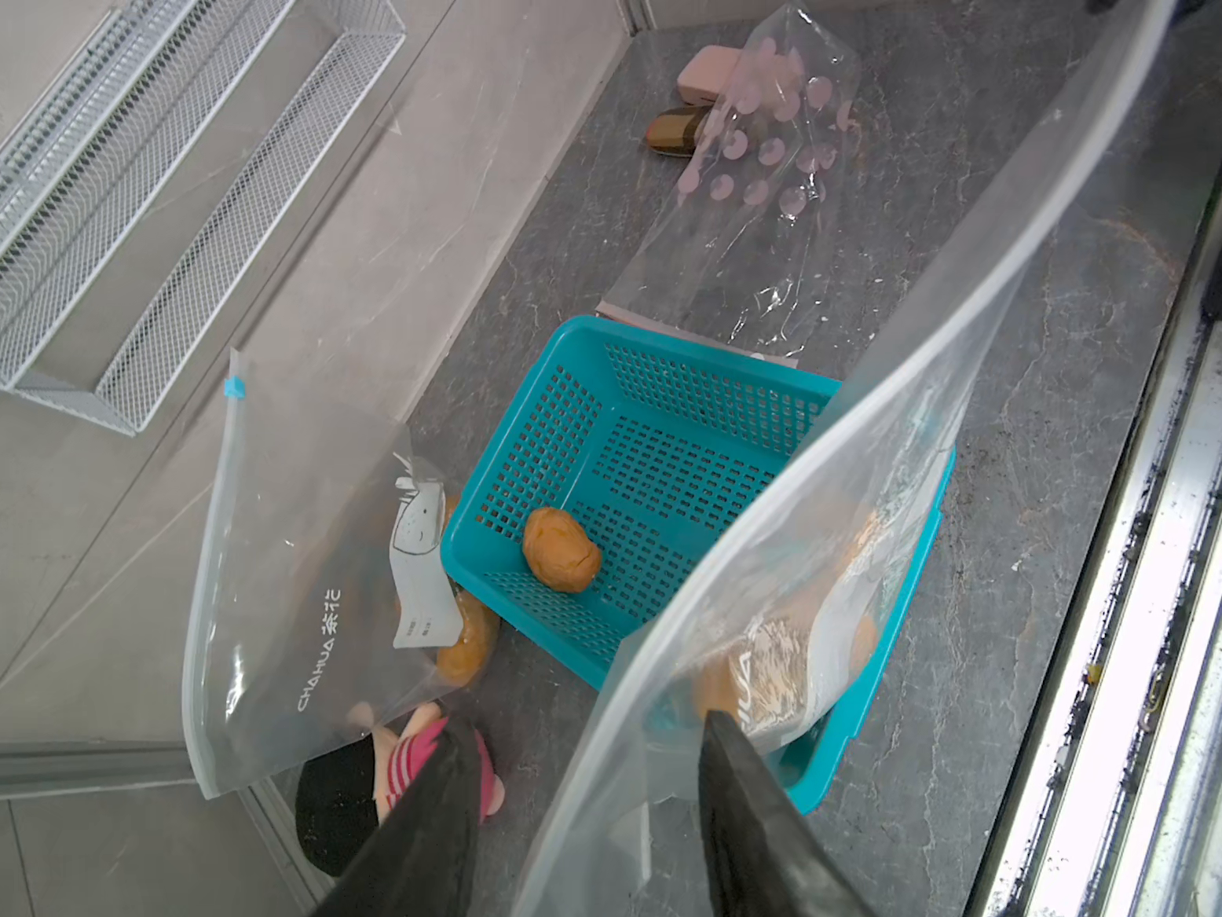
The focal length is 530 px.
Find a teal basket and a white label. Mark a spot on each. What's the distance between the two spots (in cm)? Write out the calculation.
Teal basket: at (650, 427), depth ≈ 55.4 cm
White label: at (430, 623), depth ≈ 42.3 cm
Gap in the image plane ≈ 24.5 cm
Depth gap = 55.4 − 42.3 = 13.1 cm
Total distance = √(gap in the image plane² + depth gap²) = √(24.5² + 13.1²) = 27.8 cm
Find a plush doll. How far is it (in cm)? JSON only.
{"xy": [352, 783], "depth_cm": 46.3}
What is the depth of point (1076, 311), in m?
0.425
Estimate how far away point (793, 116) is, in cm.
55.2
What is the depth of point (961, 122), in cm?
53.4
